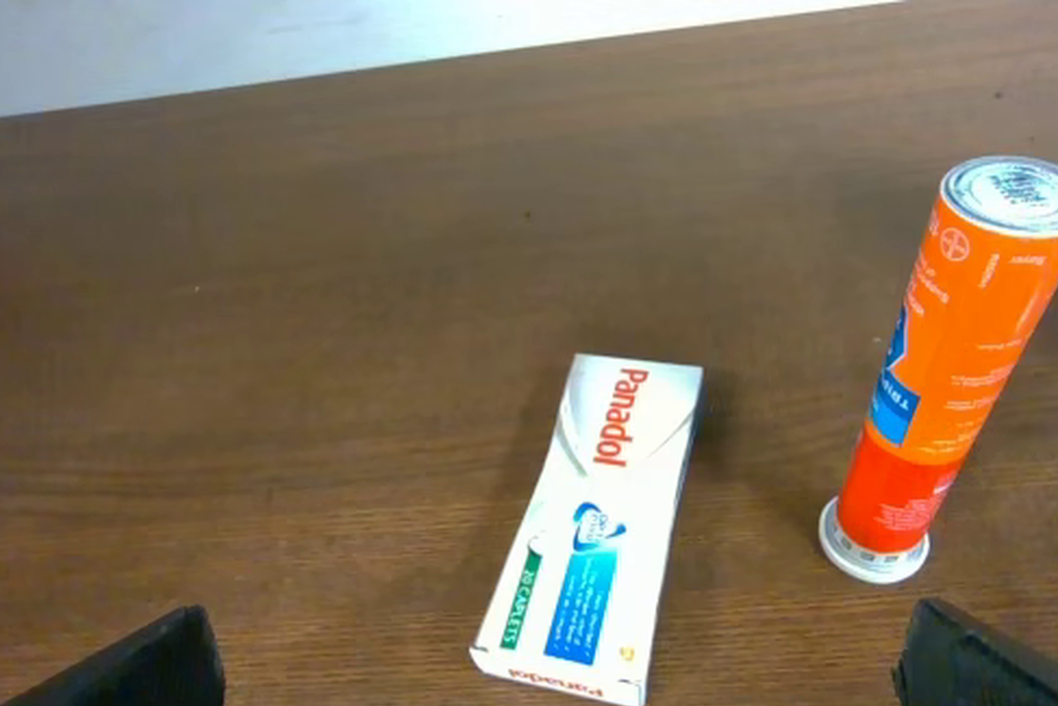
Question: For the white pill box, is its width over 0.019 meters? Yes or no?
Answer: Yes

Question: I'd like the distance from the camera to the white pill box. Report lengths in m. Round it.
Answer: 0.20 meters

